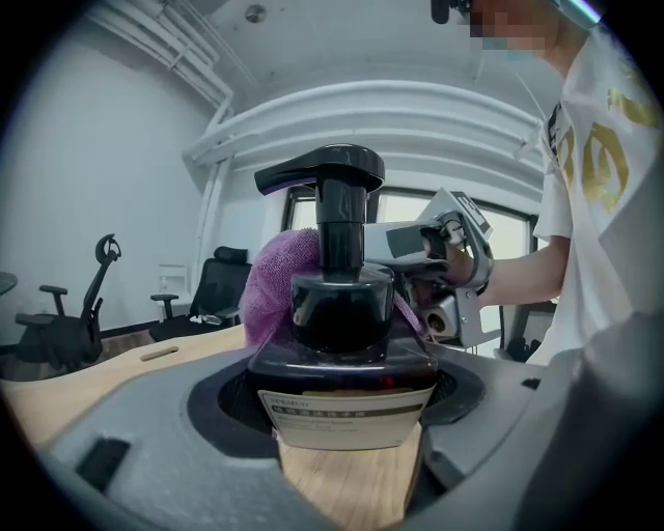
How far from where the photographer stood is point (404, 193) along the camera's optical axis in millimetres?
1298

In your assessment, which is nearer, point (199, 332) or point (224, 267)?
point (199, 332)

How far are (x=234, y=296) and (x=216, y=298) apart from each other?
16.7 cm

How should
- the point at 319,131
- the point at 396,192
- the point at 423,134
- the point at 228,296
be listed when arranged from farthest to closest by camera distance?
the point at 396,192, the point at 228,296, the point at 319,131, the point at 423,134

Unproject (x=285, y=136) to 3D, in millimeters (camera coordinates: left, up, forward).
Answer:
(416, 1036, 1017)

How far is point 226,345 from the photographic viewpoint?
38.8cm

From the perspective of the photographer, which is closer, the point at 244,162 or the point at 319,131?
the point at 319,131

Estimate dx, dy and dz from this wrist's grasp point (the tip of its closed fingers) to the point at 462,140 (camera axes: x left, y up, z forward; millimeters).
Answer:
(-843, 912, 622)

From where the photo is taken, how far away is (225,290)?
3.788ft

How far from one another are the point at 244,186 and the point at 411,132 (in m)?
1.61

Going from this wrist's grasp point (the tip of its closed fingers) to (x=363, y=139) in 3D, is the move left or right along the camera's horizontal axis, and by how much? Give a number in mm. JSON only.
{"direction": "right", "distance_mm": 189}

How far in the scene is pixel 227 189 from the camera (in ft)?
4.89

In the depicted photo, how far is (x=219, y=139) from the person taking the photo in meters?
1.00

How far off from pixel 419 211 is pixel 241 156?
189.4 centimetres

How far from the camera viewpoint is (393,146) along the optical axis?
1.00 metres

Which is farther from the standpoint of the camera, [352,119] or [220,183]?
[220,183]

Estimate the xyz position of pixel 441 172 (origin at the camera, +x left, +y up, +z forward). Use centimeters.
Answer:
(-75.5, 67.9, 92.7)

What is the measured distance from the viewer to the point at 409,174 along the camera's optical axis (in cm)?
104.6

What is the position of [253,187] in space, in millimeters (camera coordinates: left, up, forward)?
(856, 798, 1391)

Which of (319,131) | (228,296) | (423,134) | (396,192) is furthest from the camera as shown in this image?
(396,192)

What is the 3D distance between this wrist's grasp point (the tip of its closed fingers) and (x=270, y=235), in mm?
1508

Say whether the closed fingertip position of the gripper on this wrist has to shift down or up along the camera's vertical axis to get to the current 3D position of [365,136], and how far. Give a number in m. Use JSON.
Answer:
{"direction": "up", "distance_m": 1.015}

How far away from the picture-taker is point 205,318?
3.278 ft

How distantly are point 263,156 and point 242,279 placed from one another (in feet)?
4.15

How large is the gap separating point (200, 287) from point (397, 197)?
6.323 ft

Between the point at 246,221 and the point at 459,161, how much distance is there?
1925 millimetres

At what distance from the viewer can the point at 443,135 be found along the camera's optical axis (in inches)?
29.70
